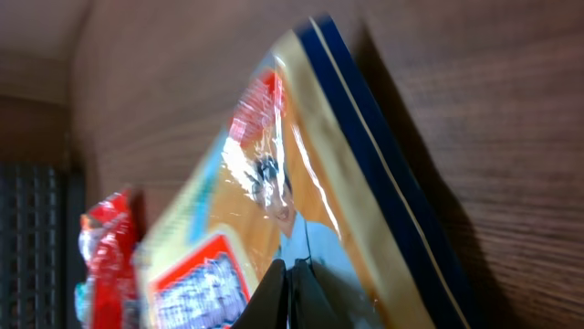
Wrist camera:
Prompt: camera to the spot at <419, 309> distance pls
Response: The camera is 7.5 cm from the spot at <419, 309>.

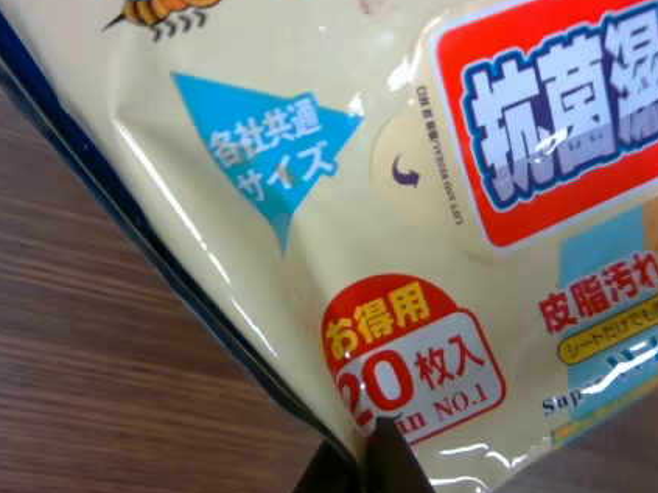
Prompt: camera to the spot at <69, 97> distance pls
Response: The camera is 11.8 cm from the spot at <69, 97>.

